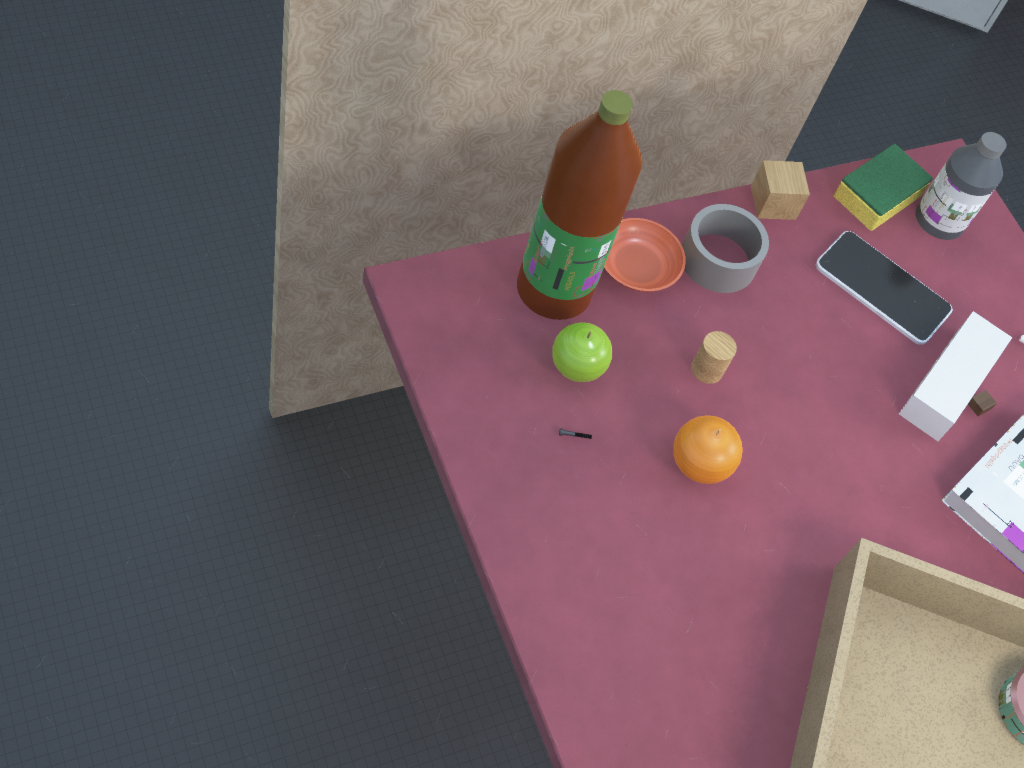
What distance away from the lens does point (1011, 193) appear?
2.907m

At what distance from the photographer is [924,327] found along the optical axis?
164.2 cm

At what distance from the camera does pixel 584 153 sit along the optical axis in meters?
1.361

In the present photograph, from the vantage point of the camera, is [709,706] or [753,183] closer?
[709,706]

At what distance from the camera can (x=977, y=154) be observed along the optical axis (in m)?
1.632

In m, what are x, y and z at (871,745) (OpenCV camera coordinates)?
(0.352, 0.354, 1.371)

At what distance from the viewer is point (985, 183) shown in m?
1.641

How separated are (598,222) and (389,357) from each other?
37.72 inches

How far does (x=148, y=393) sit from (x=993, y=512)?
140.5 centimetres

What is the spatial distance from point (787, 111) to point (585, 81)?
16.03 inches

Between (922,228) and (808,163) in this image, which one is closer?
(922,228)

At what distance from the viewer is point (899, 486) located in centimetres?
153.4

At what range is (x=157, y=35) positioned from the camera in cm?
274.1

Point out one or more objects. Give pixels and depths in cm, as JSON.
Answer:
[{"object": "block", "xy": [955, 376], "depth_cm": 157.0}, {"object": "bottle", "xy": [962, 187], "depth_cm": 165.1}]

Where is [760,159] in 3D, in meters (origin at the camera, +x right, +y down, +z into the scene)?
(0.394, -0.356, 2.221)

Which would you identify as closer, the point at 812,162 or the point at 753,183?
the point at 753,183

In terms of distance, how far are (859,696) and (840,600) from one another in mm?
98

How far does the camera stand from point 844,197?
171.9 cm
